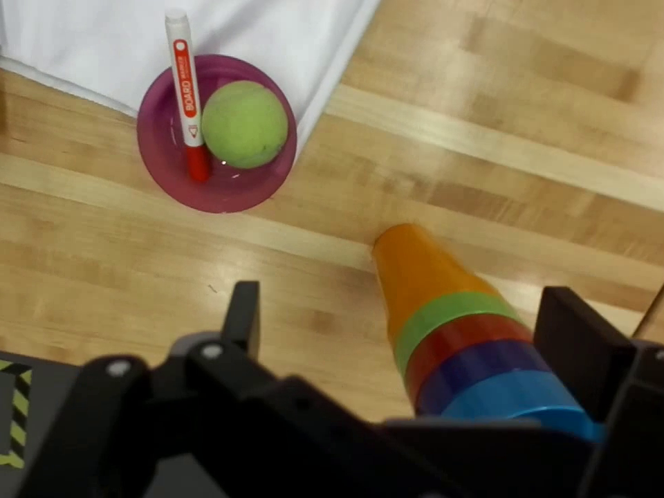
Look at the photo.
(1) How much is the width of the green ball seen at column 245, row 125 in cm? Round it. Leave out the unit.
Solution: 6
(2) Could you estimate how far the green ball seen at column 245, row 125 is from the camera in cm? Round it. Leave out the unit.
Solution: 36
(3) For this image, determine the depth of the big white cloth. Use cm. Round it. Leave out the unit.
Solution: 39
